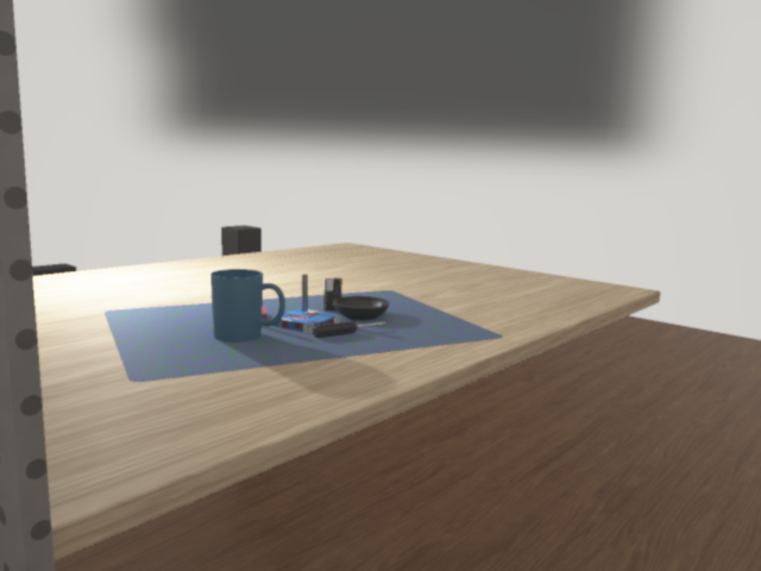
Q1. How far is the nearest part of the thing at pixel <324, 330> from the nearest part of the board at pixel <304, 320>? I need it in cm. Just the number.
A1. 1.4

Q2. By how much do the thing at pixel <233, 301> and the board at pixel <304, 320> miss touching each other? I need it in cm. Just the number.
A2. 4.3

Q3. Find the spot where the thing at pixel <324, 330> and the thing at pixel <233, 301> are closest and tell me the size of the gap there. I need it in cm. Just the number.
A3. 5.3

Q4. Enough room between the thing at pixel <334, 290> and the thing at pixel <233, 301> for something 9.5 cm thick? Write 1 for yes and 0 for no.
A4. 1

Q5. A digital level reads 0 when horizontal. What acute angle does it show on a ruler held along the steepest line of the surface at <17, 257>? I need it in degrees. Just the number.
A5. 90

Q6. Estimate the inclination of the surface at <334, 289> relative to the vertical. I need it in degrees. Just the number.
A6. 0

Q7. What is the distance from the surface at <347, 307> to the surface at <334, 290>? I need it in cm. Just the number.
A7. 9.0

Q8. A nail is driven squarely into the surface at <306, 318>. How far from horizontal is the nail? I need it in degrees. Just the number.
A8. 88

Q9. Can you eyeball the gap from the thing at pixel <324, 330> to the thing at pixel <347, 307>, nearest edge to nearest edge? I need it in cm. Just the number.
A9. 4.3

